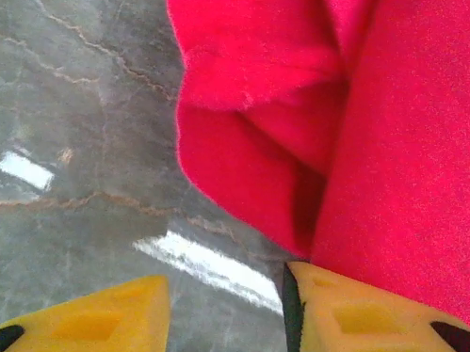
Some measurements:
Query: my fingertips and the red fabric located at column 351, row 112: how far apart? Round it. Write numbers in words.
Result: Two inches.
